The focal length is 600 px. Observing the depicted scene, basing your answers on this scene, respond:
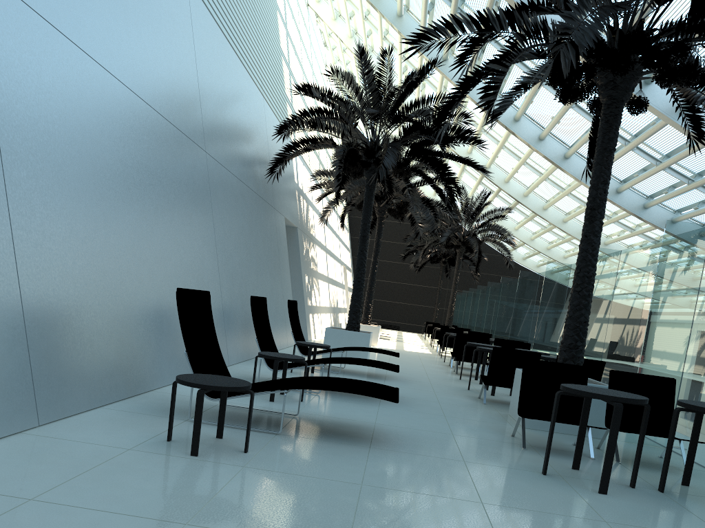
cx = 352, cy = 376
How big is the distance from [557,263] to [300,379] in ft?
28.0

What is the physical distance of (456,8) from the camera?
1527cm

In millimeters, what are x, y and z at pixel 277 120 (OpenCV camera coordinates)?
(-1929, -6530, 15355)

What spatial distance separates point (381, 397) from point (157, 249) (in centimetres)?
352

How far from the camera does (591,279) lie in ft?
24.7

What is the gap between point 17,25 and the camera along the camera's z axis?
460 centimetres

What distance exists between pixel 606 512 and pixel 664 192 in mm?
15856

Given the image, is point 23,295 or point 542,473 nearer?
point 23,295

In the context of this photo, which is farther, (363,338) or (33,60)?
(363,338)

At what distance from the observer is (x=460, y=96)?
26.8 ft

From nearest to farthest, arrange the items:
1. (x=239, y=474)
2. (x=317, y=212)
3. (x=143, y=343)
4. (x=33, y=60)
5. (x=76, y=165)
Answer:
(x=239, y=474), (x=33, y=60), (x=76, y=165), (x=143, y=343), (x=317, y=212)

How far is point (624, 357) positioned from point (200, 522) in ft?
25.1

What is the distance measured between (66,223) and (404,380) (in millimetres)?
6700

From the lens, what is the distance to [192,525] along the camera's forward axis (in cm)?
303

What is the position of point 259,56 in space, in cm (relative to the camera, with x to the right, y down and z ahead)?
(-214, -739, 1389)

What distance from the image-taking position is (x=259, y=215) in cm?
1243

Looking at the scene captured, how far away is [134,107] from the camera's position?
6.64m

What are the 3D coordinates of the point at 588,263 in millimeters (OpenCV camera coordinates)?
(2954, -1400, 7498)

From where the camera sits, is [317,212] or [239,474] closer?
[239,474]

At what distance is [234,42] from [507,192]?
15.6 meters

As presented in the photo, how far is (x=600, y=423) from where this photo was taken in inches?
284

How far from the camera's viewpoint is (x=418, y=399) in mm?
8598

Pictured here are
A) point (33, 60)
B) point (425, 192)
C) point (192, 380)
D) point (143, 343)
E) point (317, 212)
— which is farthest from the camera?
point (425, 192)
